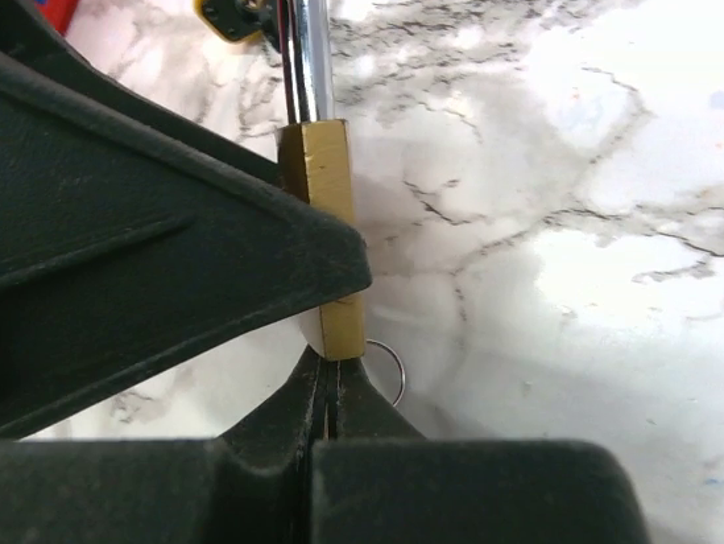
Input: Straight-line distance, pixel <360, 260> to pixel <678, 50>? In mm, please. Leave out the unit.
Output: 99
Input: Give me the range from the camera to pixel <569, 237>. In mm, please. Leave out the unit.
Output: 135
Input: What's the camera depth reading for pixel <685, 134>? In mm, please. Leave out the unit.
Output: 125
